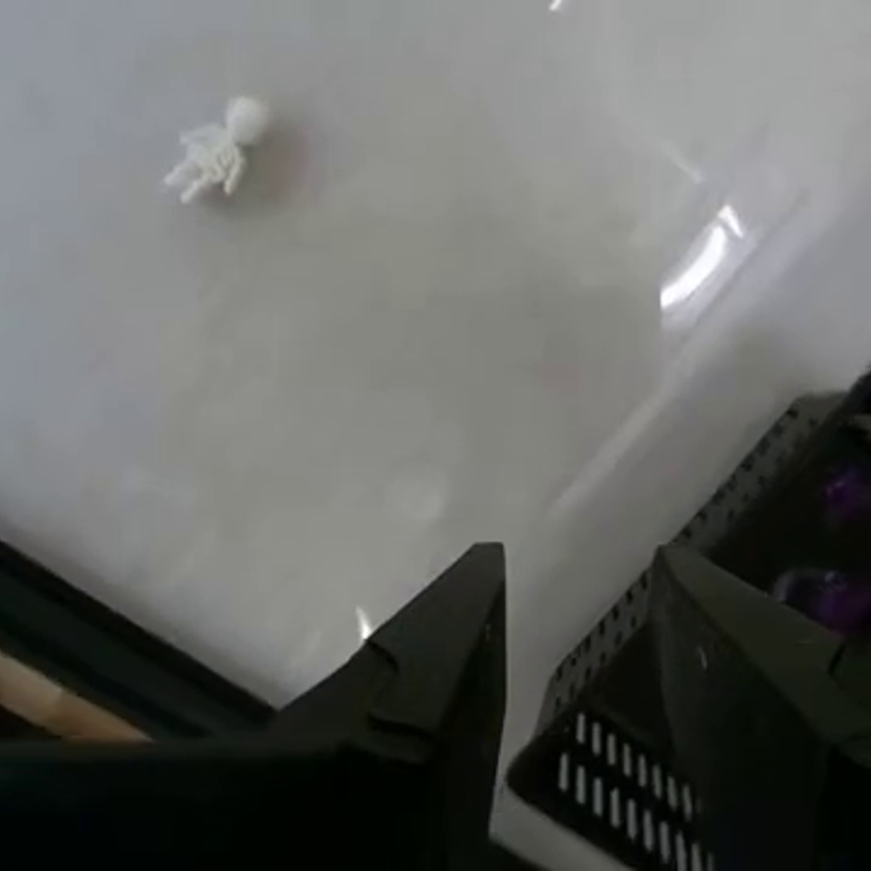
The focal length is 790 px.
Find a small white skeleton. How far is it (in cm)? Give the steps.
Location: (216, 143)
Opposite edges: (188, 202), (240, 98)
Apparent size = √((240 − 188)² + (202 − 98)²) = 116 px
True size ≈ 3.3 cm
Distance = focal length × true size / apparent size = 790 × 3.3 / 116 = 22.5 cm
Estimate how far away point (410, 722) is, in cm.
6.0
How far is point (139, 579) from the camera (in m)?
0.259
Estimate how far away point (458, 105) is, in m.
0.225
